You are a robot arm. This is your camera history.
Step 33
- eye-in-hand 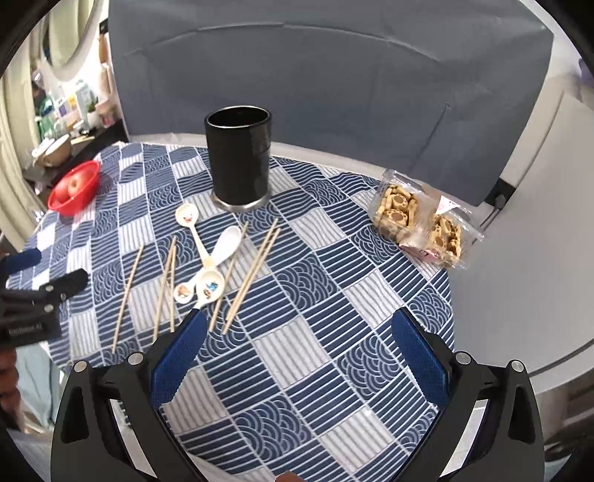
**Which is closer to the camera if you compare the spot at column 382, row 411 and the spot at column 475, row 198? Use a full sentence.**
Of the spot at column 382, row 411 and the spot at column 475, row 198, the camera is closer to the spot at column 382, row 411.

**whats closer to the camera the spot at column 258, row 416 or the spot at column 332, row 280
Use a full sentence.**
Of the spot at column 258, row 416 and the spot at column 332, row 280, nearest the camera position is the spot at column 258, row 416.

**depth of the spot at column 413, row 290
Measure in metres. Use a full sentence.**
The distance from the camera to the spot at column 413, row 290 comes out to 0.330 m.

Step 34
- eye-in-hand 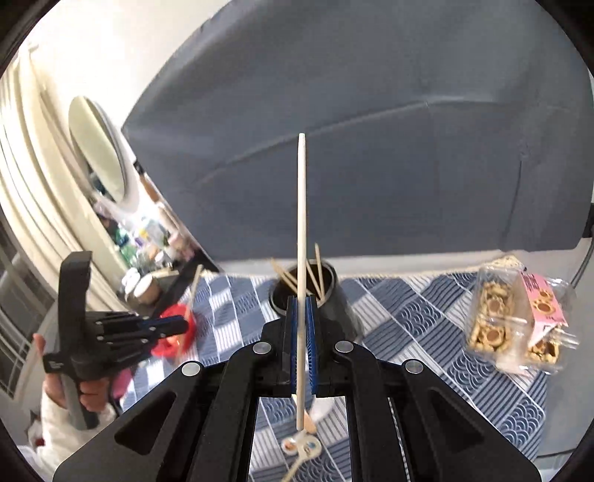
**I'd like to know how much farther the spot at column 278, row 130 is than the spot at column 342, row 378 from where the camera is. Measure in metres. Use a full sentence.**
Seen from the camera, the spot at column 278, row 130 lies further off than the spot at column 342, row 378 by about 0.303 m.

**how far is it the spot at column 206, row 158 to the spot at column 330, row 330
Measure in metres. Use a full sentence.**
In the real scene, the spot at column 206, row 158 and the spot at column 330, row 330 are separated by 0.511 m, point to point.

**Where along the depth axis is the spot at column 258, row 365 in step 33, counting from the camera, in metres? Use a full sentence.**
The spot at column 258, row 365 in step 33 lies at roughly 0.248 m from the camera.

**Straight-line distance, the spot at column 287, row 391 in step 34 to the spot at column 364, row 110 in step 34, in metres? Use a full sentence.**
The distance separating the spot at column 287, row 391 in step 34 and the spot at column 364, row 110 in step 34 is roughly 0.354 m.

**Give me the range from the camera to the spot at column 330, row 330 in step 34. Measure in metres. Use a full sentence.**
The camera is separated from the spot at column 330, row 330 in step 34 by 0.093 m.

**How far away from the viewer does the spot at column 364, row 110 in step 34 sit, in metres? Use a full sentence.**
The distance from the camera to the spot at column 364, row 110 in step 34 comes out to 0.289 m.

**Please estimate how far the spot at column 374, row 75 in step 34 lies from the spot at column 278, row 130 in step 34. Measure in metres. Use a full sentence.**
The Euclidean distance from the spot at column 374, row 75 in step 34 to the spot at column 278, row 130 in step 34 measures 0.195 m.

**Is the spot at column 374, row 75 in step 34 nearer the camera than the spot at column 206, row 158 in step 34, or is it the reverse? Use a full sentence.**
Depth-wise, of the spot at column 374, row 75 in step 34 and the spot at column 206, row 158 in step 34, the nearer is the spot at column 374, row 75 in step 34.

